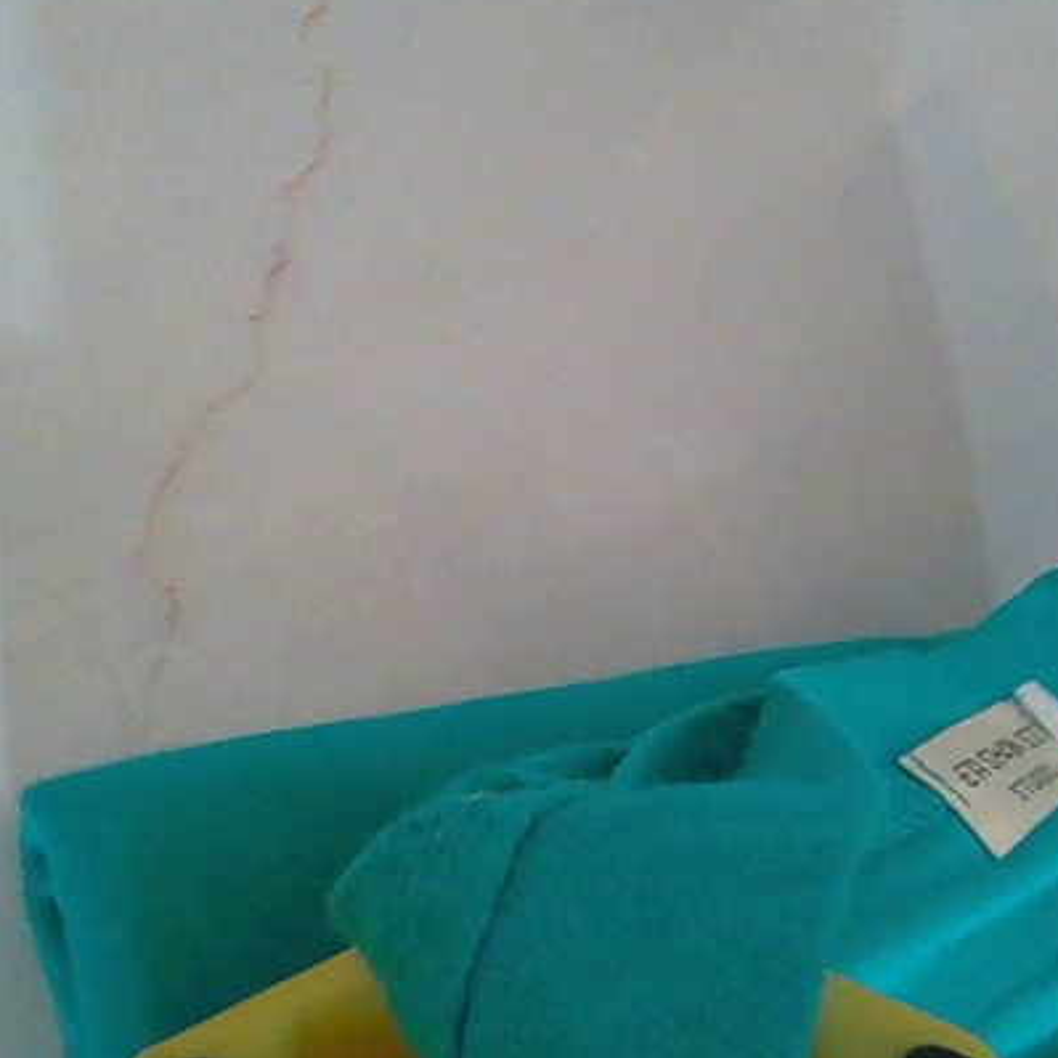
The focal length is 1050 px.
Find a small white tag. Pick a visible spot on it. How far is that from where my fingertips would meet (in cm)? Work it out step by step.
Where the fingertips would meet: at (565, 943), depth: about 9.4 cm
Small white tag: at (1003, 770), depth: about 14.9 cm
Ahead = object depth - fingertip depth = 14.9 - 9.4 = 5.5 cm
Right of the fingertips: about 6.4 cm
Down from the fingertips: about -0.4 cm
Total distance = sqrt(ahead^2 + right^2 + down^2) = sqrt(5.5^2 + 6.4^2 + (-0.4)^2) = 8.4 cm
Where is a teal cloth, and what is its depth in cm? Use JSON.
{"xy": [603, 929], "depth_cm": 6.2}
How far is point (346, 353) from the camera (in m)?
0.181
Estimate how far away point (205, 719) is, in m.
0.149
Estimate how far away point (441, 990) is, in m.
0.063
